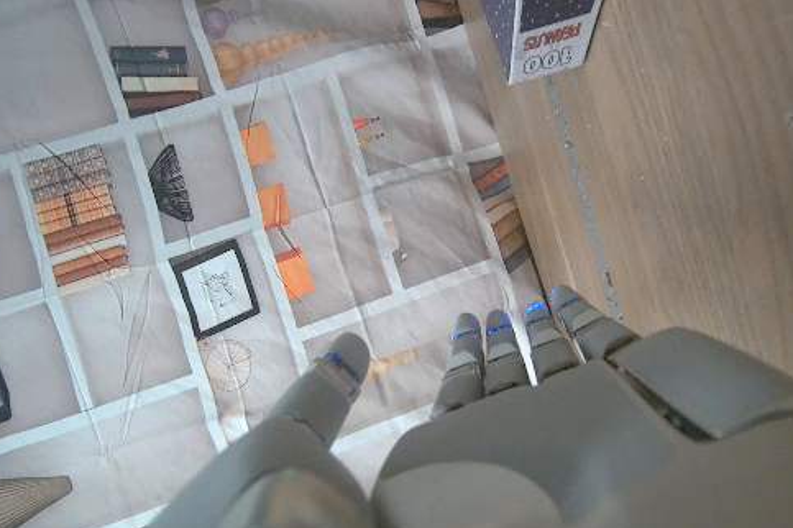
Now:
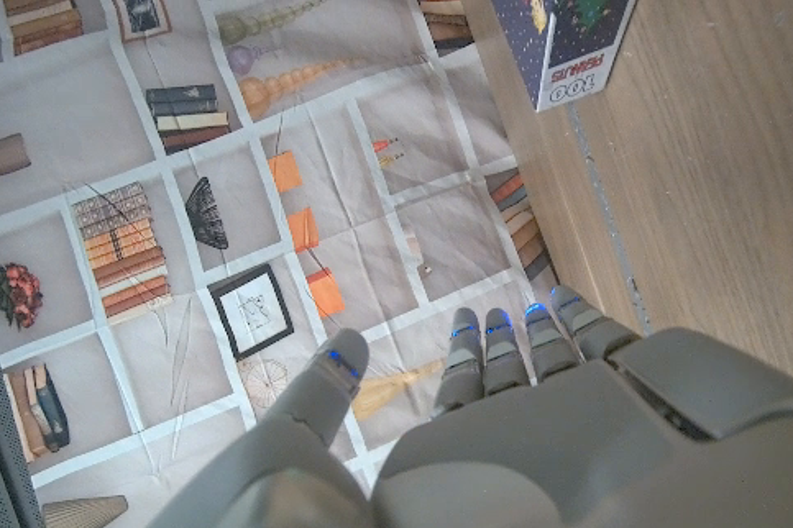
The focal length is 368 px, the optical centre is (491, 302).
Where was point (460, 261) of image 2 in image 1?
[438, 249]
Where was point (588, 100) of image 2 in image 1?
[566, 77]
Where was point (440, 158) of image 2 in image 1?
[423, 141]
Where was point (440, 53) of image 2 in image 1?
[428, 32]
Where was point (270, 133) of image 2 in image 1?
[243, 103]
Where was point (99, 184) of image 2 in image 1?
[54, 144]
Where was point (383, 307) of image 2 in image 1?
[355, 291]
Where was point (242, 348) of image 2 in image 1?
[204, 326]
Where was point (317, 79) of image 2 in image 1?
[296, 49]
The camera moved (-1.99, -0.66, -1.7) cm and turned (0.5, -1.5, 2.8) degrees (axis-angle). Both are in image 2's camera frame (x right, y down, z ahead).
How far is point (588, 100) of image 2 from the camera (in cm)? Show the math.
In image 1: (566, 77)
Lens distortion: small, but non-square pixels can throw off triangulation
Depth by eye ≈ 29.0 cm
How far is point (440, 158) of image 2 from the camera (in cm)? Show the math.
In image 1: (423, 141)
Lens distortion: small, but non-square pixels can throw off triangulation
Depth by eye ≈ 58.6 cm
